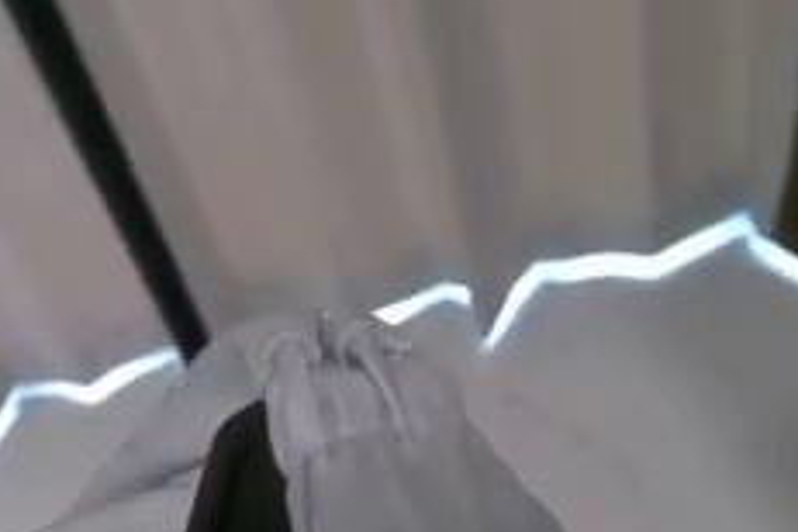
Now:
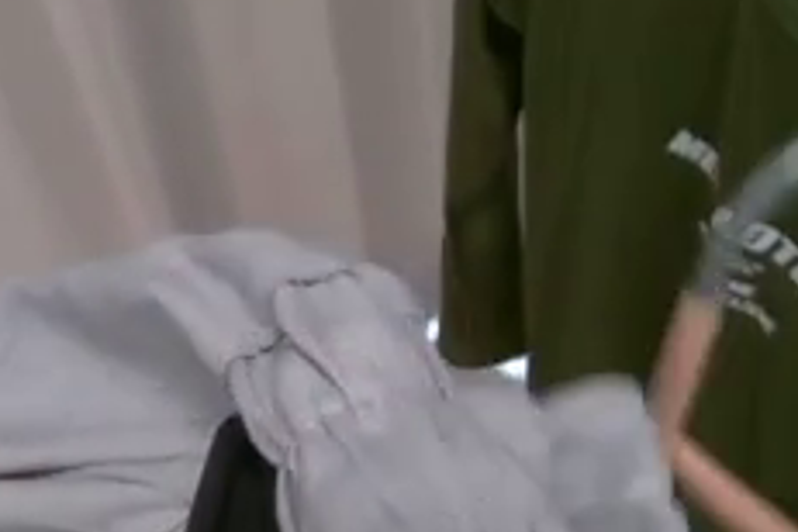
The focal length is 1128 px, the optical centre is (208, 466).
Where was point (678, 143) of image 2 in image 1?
out of view
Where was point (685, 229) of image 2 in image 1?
out of view
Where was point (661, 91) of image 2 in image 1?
out of view
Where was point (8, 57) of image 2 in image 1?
out of view
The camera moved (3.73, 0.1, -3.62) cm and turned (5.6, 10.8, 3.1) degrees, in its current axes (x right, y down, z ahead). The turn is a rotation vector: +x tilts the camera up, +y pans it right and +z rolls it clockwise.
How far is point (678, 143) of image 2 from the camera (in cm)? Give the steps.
Match in image 1: out of view, so can't triangulate
Depth ≈ 64.3 cm
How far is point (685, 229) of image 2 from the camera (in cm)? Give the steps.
Match in image 1: out of view, so can't triangulate
Depth ≈ 67.6 cm
